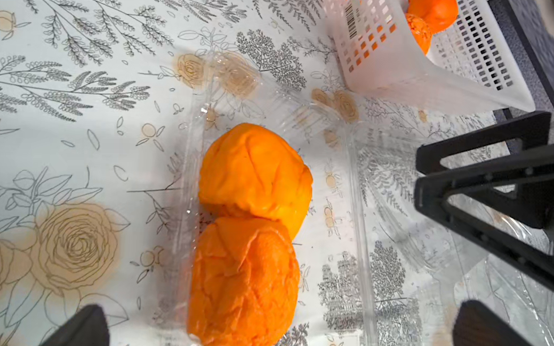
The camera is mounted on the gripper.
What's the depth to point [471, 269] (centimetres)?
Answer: Roughly 45.1 centimetres from the viewpoint.
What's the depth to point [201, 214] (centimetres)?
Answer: Roughly 24.6 centimetres from the viewpoint.
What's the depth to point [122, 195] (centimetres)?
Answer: Roughly 21.6 centimetres from the viewpoint.
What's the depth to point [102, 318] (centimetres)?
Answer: Roughly 10.0 centimetres from the viewpoint.
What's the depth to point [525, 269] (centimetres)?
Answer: Roughly 17.4 centimetres from the viewpoint.
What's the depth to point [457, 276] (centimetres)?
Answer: Roughly 42.6 centimetres from the viewpoint.
